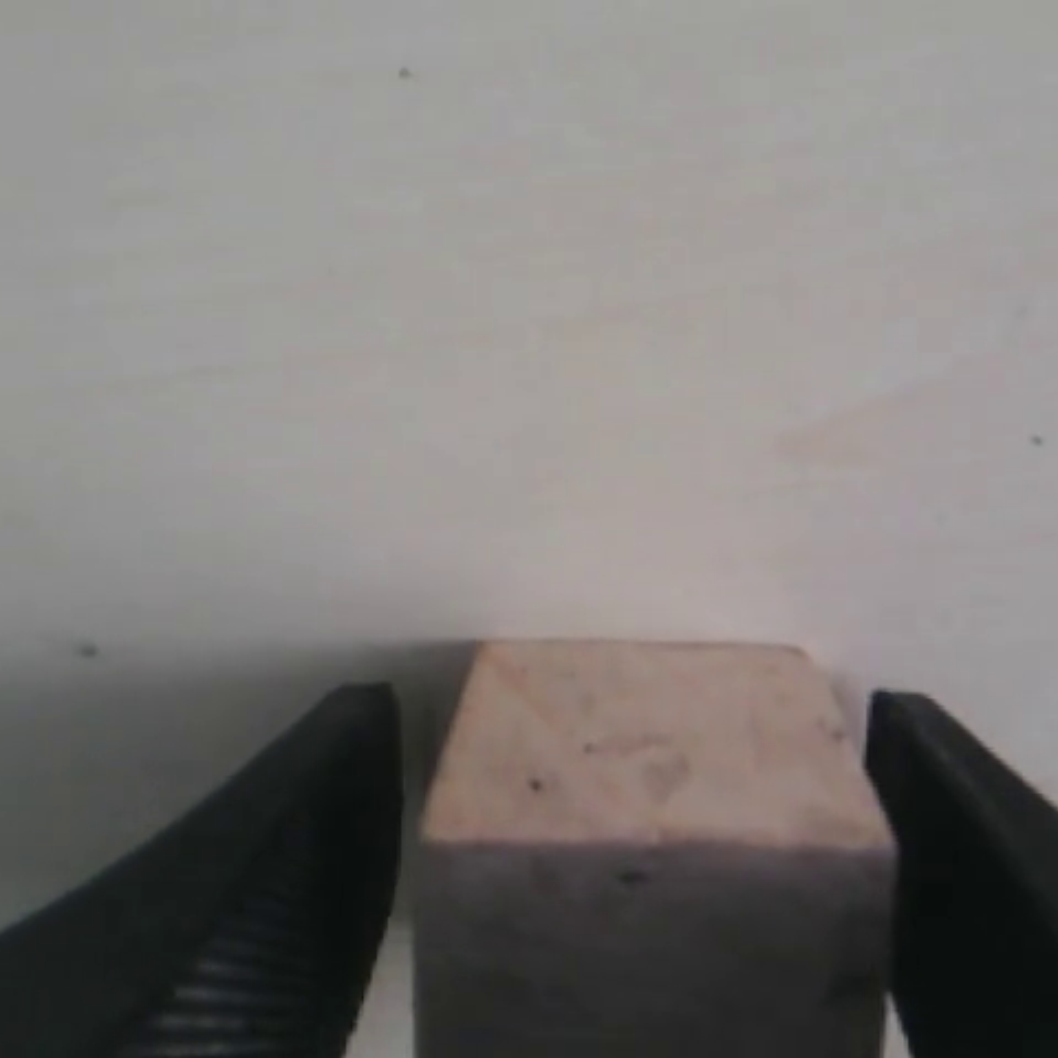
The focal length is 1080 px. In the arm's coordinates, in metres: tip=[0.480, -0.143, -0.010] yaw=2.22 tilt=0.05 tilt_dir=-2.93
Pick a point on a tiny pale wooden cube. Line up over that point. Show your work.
Tiny pale wooden cube: pixel (657, 849)
Going straight down, the gripper lands at: (645, 769)
Gap right in the image ≈ 0.000 m
Gap up in the image ≈ 0.011 m (measured in the arm's xy plane; from this camera angle, the point appears below the landing spot)
Image right, in the arm's axes = (cos(yaw), sin(yaw)) = (cos(2.22), sin(2.22)) = (-0.605, 0.797)
Image up, in the arm's axes = (-sin(yaw), cos(yaw)) = (-0.797, -0.605)
Move = gap right · image right + gap up · image up = 0.000 · (-0.605, 0.797) + 0.011 · (-0.797, -0.605) = (-0.009, -0.007) m
New position = tip + move = (0.480, -0.143) + (-0.009, -0.007) = (0.471, -0.150) m
Distance to move = √((-0.009)² + (-0.007)²) = 0.011 m
Lined up before moving (within 0.02 m)? 0.011 < 0.02, so yes
